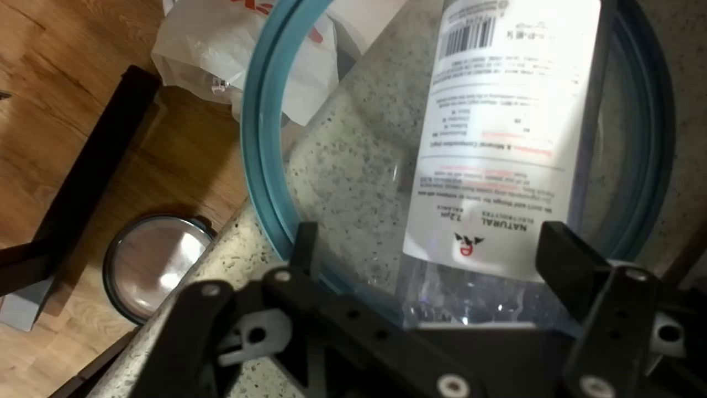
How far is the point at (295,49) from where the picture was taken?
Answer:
about 234 millimetres
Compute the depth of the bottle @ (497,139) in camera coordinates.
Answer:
about 175 millimetres
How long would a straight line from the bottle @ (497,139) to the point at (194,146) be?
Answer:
about 1037 millimetres
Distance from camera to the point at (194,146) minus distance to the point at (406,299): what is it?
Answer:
about 877 millimetres
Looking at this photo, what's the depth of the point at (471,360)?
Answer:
about 86 millimetres
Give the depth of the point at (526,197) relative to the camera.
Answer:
about 170 millimetres
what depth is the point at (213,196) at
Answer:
about 1087 millimetres
